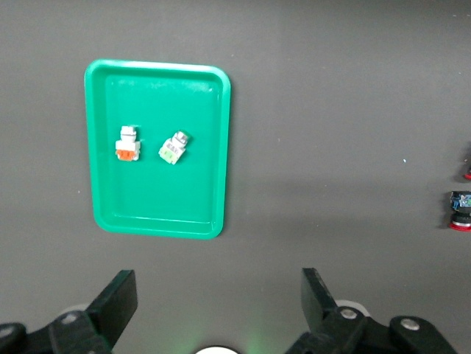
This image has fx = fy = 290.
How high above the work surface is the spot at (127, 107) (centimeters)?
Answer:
0
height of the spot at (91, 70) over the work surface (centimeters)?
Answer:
3
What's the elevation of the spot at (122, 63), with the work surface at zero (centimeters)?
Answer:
2
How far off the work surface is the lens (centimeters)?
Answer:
55
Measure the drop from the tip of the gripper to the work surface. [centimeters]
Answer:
41
